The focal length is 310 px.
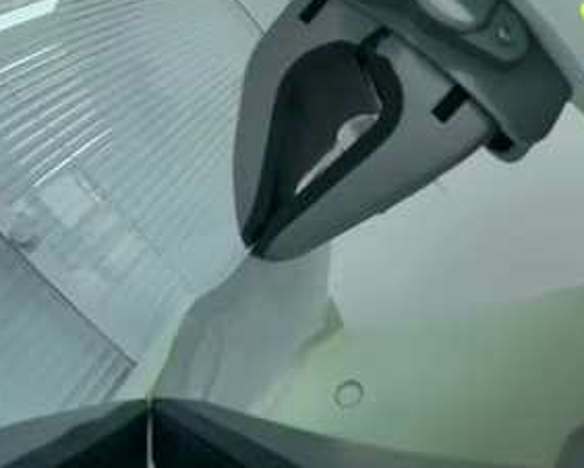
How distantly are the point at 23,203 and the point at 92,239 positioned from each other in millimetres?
103

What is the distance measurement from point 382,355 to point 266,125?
246 millimetres

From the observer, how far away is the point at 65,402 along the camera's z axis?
0.912 ft

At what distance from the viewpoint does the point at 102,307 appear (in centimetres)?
34.5

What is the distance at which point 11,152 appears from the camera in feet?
0.896

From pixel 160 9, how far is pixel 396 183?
71.9 centimetres

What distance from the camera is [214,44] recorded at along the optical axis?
68.8 centimetres

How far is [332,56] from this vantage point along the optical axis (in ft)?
0.435

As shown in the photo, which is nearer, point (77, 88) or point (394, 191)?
point (394, 191)

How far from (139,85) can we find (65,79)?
0.140 meters

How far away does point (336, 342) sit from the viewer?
31.5cm

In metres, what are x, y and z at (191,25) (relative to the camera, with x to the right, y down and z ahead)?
(-0.192, -0.493, 0.641)

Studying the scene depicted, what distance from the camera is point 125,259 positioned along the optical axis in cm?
38.9

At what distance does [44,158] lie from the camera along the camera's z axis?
31.0cm

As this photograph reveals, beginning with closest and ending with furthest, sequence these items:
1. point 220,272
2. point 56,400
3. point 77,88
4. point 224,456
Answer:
point 224,456, point 56,400, point 77,88, point 220,272

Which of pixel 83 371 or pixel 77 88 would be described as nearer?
pixel 83 371

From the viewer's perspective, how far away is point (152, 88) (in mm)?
497

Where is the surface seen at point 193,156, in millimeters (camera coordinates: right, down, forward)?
(-168, -143, 541)

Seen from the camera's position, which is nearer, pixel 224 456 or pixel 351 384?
pixel 224 456

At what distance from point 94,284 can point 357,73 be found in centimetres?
37.0

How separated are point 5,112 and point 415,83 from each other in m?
0.440

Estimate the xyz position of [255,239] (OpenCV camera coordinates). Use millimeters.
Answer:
(-16, 2, 141)

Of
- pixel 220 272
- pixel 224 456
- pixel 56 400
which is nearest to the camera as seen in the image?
pixel 224 456
